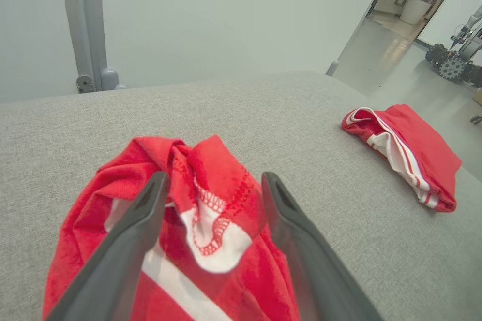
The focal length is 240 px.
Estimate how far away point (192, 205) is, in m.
0.104
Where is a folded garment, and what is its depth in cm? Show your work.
Location: (405, 150)
Edge pixels: (365, 107), (455, 192)
Size in the image = sqrt((455 - 365)^2 + (192 - 107)^2) = 124 px
Real size ≈ 15.1 cm
Distance = focal length * real size / size in the image = 240 * 15.1 / 124 = 29.2 cm
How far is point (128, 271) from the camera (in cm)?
6.7
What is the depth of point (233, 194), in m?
0.104
